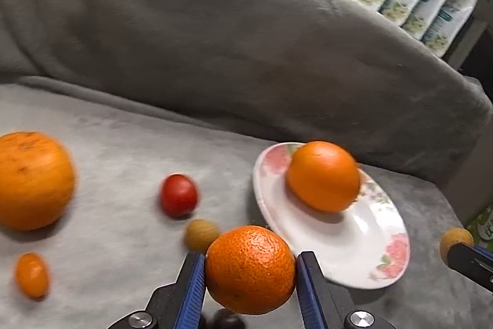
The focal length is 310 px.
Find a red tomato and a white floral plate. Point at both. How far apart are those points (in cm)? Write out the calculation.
Red tomato: pixel (179, 191), depth ≈ 23.4 cm
White floral plate: pixel (360, 246), depth ≈ 30.2 cm
Difference in the image plane ≈ 17.6 cm
Depth difference = 30.2 − 23.4 = 6.8 cm
Total distance = √(difference in the image plane² + depth difference²) = √(17.6² + 6.8²) = 18.9 cm
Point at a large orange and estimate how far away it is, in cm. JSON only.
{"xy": [27, 170], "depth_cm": 15.4}
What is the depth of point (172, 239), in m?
0.23
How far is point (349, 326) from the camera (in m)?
0.08
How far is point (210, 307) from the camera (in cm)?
20.1
